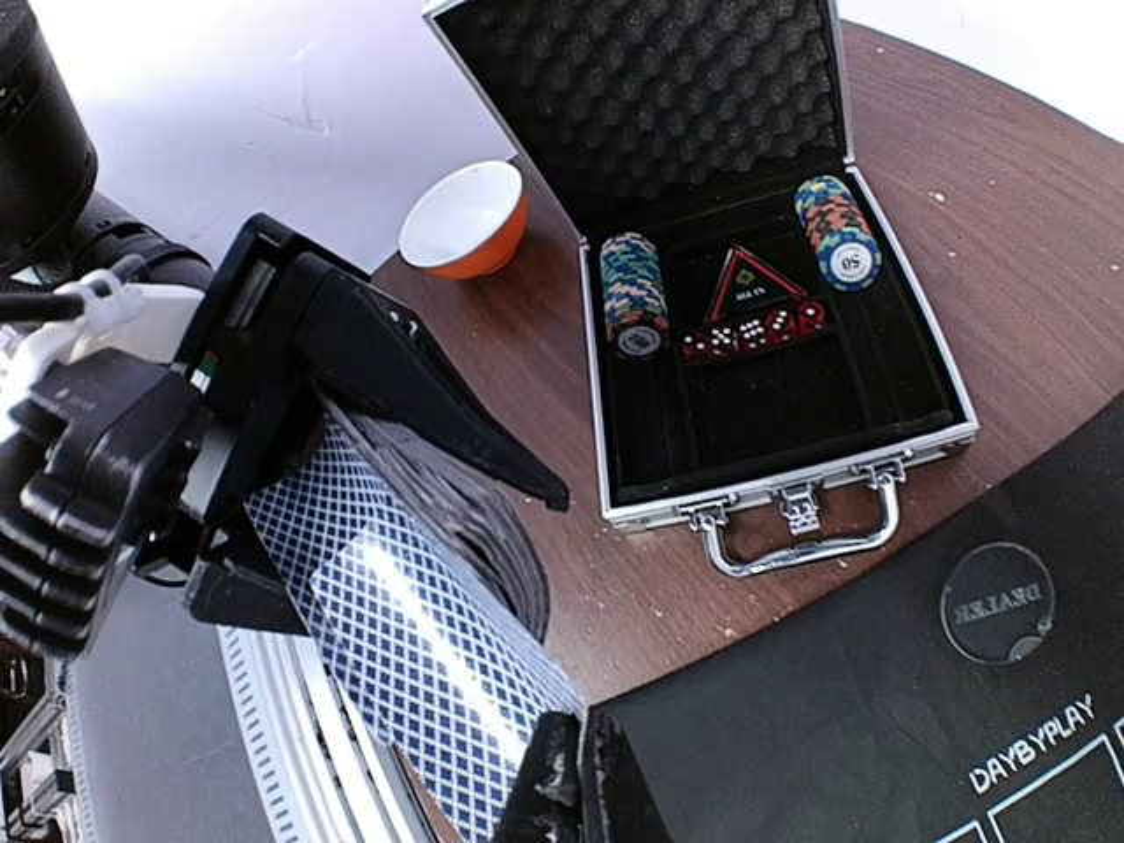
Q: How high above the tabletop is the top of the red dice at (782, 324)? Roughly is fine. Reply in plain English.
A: Its top is 1 in up.
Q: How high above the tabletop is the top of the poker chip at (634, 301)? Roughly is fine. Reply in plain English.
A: It reaches 2 in.
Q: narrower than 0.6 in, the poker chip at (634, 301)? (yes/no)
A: No.
